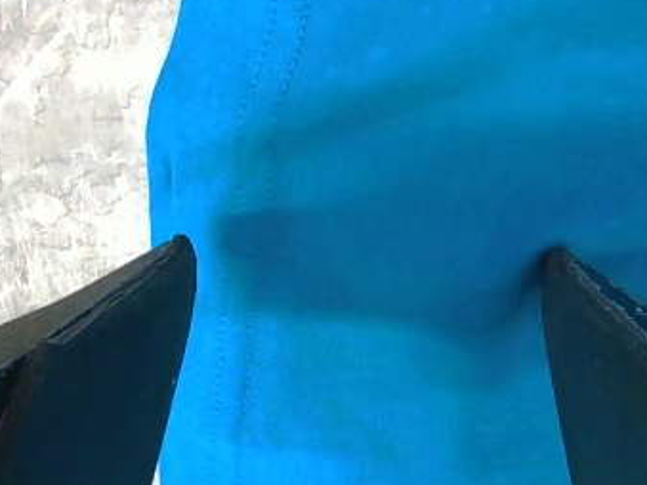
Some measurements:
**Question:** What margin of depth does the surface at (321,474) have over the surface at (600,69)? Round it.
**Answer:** Approximately 5 centimeters

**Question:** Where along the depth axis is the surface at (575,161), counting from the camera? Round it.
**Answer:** Approximately 14 centimeters

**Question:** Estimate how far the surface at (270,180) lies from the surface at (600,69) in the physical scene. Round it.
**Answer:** Approximately 7 centimeters

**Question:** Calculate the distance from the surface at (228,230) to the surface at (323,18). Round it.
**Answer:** Approximately 5 centimeters

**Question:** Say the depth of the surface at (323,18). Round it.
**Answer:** Approximately 14 centimeters

